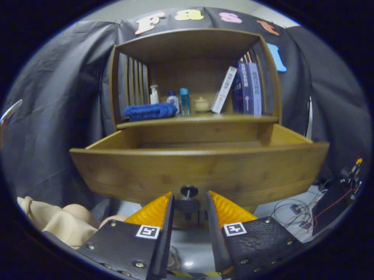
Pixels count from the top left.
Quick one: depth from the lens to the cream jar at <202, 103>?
56.7 cm
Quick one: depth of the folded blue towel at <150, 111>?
41.1 cm
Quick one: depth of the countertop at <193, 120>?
35.6 cm
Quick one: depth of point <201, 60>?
58.3 cm
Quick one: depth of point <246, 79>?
41.4 cm
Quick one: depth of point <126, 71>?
41.7 cm
